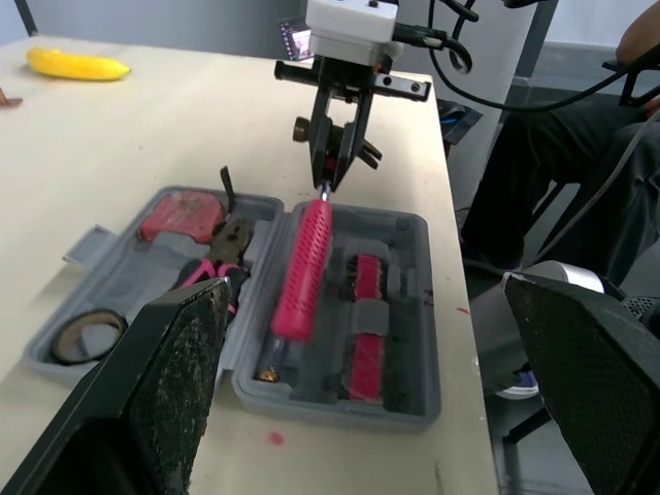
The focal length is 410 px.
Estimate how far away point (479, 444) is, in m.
0.227
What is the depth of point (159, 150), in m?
0.459
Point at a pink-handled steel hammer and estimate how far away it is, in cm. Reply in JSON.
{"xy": [302, 270], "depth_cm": 25.9}
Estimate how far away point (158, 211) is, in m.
0.341
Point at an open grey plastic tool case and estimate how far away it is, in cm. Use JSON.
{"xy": [408, 340], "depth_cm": 26.6}
